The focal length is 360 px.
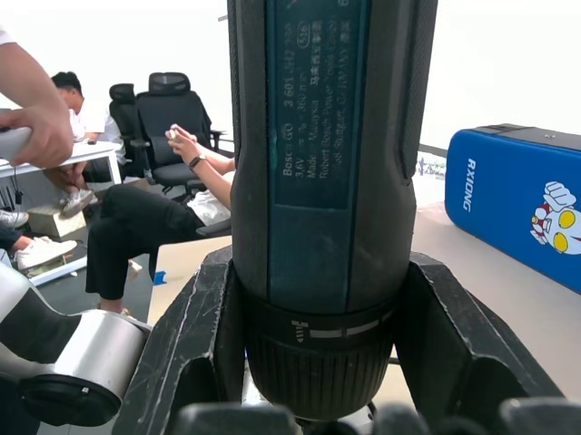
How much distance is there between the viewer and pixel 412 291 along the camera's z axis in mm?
75

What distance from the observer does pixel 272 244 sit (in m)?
0.06

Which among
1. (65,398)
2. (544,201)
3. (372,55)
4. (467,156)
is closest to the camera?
(372,55)

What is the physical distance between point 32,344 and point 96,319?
4.3 cm

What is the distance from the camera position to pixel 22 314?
249 millimetres

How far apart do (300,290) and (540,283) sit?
0.57 meters

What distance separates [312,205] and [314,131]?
0.01m

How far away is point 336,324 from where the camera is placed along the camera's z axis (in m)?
0.07

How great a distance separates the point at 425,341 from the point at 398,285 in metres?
0.01

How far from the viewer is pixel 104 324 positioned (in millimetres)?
276

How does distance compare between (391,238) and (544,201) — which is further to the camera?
(544,201)

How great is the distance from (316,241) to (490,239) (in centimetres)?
63.3

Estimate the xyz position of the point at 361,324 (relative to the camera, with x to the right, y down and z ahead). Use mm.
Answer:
(14, 21, 69)

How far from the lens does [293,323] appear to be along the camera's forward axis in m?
0.07

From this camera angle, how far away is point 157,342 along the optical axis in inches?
2.33

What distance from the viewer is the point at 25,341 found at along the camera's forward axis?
0.811ft

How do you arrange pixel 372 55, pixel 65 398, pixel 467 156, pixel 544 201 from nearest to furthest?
pixel 372 55
pixel 65 398
pixel 544 201
pixel 467 156

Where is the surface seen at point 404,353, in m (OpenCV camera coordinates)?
(0.025, 0.031, 0.079)

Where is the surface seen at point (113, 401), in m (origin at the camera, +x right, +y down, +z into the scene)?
(-0.122, 0.129, 0.246)

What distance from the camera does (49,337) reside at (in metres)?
0.26

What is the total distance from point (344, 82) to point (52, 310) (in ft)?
1.01

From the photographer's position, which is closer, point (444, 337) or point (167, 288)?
point (444, 337)

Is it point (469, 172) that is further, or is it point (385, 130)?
point (469, 172)
